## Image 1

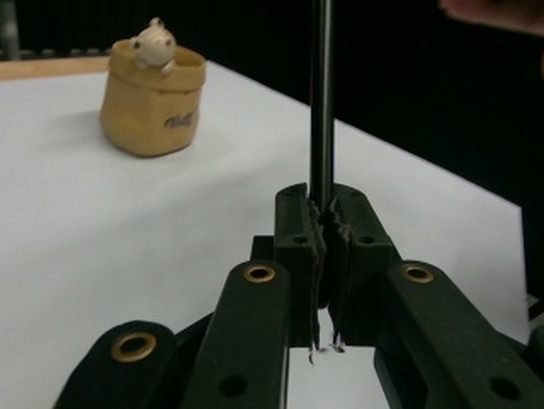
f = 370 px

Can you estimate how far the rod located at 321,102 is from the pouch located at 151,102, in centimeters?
22.4 cm.
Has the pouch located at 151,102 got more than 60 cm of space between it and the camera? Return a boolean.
False
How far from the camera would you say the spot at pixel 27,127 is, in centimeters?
30.9 cm.
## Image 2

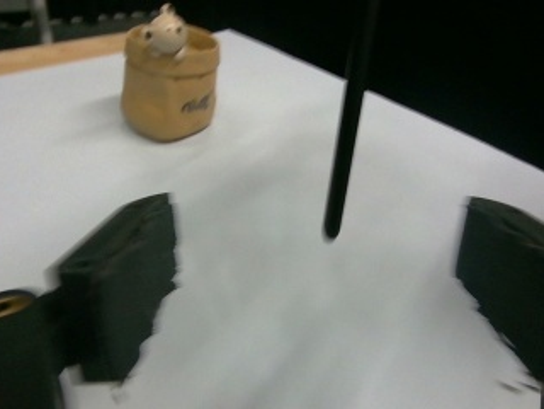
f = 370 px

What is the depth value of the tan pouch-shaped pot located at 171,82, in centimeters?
29.5 cm.
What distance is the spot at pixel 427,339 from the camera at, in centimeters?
22.6 cm.
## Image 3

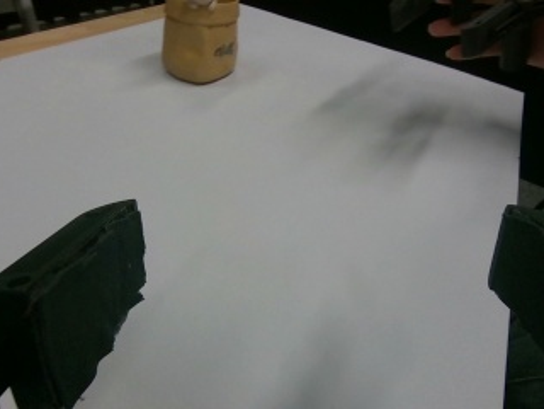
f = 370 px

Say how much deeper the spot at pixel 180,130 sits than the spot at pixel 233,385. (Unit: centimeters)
15.6 cm.
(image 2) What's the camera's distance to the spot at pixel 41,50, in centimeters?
46.3 cm.
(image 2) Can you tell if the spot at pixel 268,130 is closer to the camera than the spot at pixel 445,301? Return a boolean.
False
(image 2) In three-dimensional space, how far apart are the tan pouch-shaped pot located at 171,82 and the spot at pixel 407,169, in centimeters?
24.2 cm.
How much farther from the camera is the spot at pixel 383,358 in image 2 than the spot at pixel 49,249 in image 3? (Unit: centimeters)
14.3 cm.
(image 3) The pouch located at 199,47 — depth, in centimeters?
37.1 cm.
